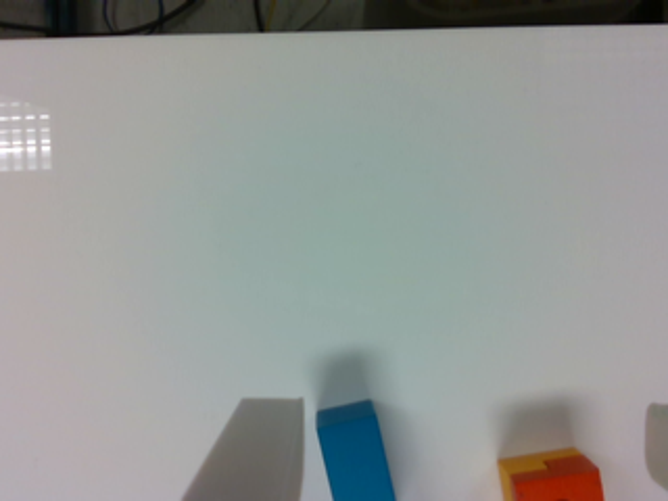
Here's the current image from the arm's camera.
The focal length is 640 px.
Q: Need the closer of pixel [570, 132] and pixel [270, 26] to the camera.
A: pixel [570, 132]
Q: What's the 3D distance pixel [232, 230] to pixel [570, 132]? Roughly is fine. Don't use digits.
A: eighteen centimetres
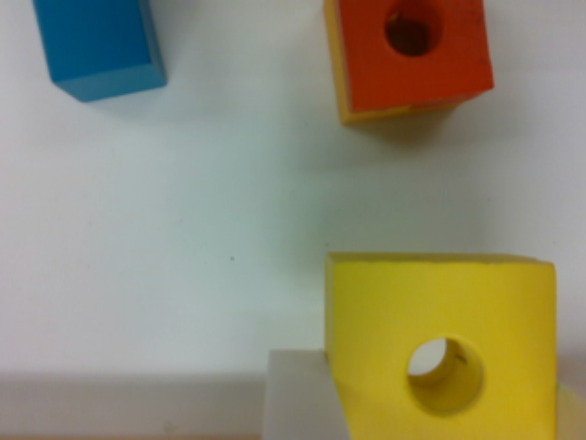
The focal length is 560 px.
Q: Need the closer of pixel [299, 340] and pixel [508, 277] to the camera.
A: pixel [508, 277]
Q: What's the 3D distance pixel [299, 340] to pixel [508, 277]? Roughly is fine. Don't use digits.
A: nine centimetres
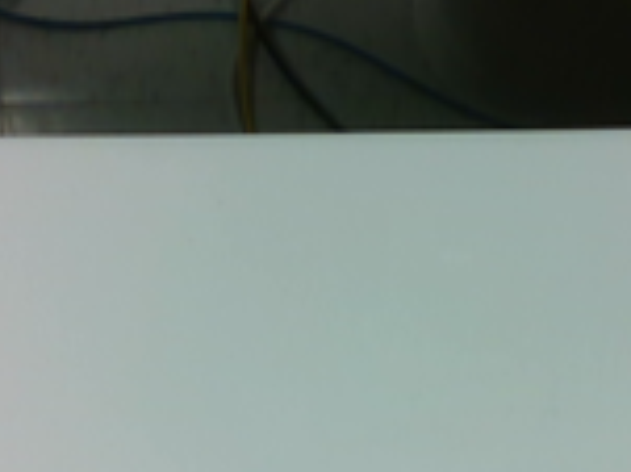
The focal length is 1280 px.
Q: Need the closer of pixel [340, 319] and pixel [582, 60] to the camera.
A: pixel [340, 319]
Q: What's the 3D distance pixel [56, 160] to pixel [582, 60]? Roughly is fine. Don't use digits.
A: seventy-five centimetres
